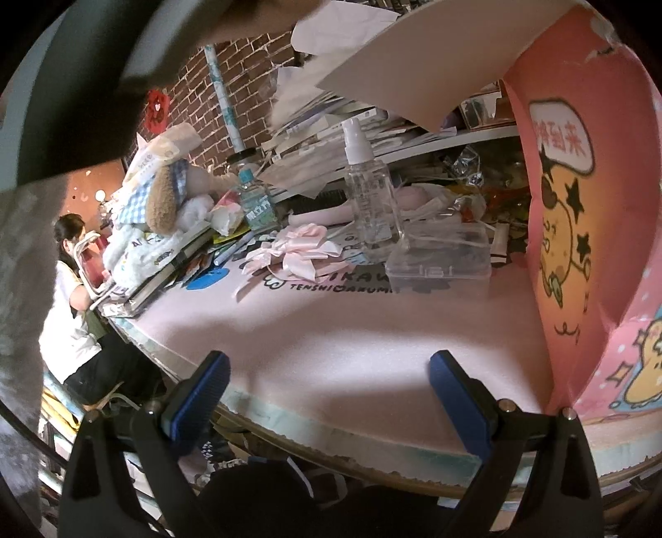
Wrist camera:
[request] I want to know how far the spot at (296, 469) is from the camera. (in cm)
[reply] 46.6 centimeters
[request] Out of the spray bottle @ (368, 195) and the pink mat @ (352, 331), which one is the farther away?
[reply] The spray bottle
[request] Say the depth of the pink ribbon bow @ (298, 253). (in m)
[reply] 0.250 meters
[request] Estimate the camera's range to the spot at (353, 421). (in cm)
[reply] 11.0 centimeters
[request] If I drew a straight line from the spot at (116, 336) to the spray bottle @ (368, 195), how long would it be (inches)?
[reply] 44.6 inches
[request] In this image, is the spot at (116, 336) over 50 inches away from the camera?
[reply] Nope
